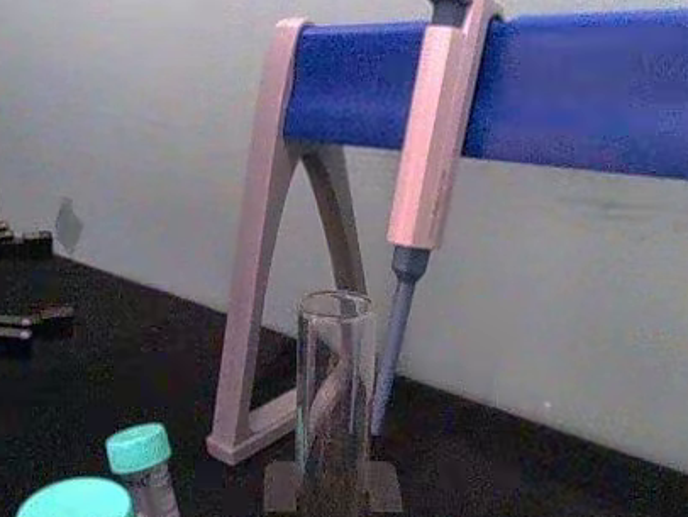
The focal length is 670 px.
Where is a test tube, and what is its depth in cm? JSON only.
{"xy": [334, 351], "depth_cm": 13.2}
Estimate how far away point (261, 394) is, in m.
0.524
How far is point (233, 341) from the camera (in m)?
0.425
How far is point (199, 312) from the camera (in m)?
0.682
